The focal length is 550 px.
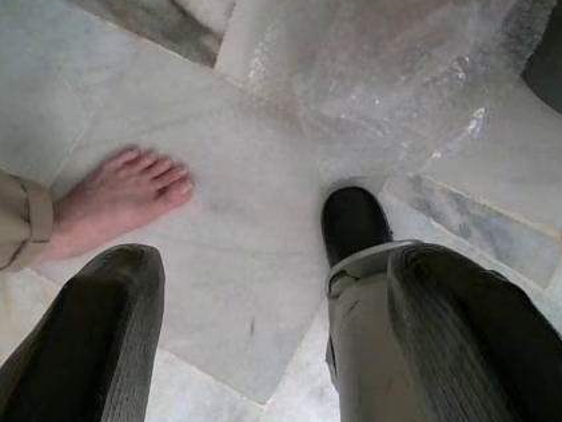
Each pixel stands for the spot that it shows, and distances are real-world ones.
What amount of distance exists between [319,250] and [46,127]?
14.26 inches

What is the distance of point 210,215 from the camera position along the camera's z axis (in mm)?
620

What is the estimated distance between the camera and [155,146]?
0.625m

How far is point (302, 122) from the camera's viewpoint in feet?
1.953

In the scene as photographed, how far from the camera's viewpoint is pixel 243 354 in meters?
0.619

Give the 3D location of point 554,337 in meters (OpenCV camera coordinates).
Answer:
(0.035, 0.016, 0.071)

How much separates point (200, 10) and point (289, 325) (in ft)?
1.216

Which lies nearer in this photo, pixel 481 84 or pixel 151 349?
pixel 151 349

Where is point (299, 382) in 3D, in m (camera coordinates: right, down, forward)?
(0.021, 0.195, 0.612)

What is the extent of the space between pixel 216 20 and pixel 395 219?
297 mm

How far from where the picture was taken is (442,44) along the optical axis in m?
0.473

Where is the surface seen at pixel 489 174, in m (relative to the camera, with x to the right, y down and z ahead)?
(0.214, -0.037, 0.576)

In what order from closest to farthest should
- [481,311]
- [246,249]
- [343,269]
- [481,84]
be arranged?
[481,311]
[343,269]
[481,84]
[246,249]

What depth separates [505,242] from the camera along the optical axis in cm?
58.2

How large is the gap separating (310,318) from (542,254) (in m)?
0.251

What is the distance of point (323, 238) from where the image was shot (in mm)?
603

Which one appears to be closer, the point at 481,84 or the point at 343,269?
the point at 343,269

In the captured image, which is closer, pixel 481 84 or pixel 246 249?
pixel 481 84

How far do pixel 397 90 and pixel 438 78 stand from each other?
0.139 ft

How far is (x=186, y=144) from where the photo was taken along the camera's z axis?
620 mm

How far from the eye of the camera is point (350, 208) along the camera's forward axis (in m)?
0.582

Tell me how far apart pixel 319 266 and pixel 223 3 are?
314 millimetres

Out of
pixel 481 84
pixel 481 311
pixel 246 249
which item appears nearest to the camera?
pixel 481 311
